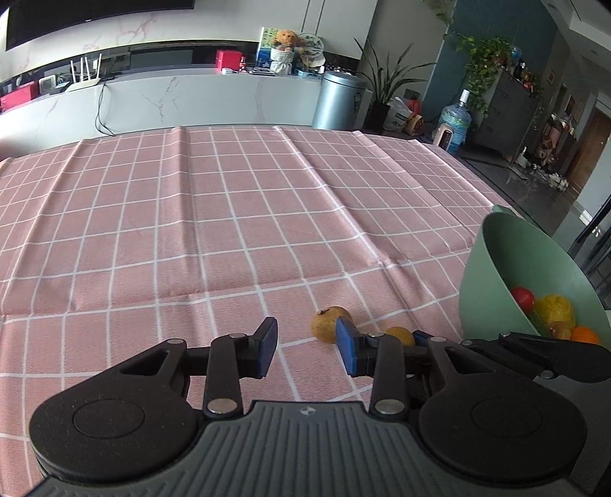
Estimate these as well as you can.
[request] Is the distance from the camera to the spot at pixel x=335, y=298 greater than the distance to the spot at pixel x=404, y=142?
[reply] no
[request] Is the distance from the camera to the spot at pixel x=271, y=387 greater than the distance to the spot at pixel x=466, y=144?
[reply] no
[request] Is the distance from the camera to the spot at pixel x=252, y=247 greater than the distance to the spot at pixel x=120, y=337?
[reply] yes
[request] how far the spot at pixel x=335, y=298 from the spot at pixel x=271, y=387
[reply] 9.1 cm
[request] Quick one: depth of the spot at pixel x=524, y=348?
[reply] 12.1 cm
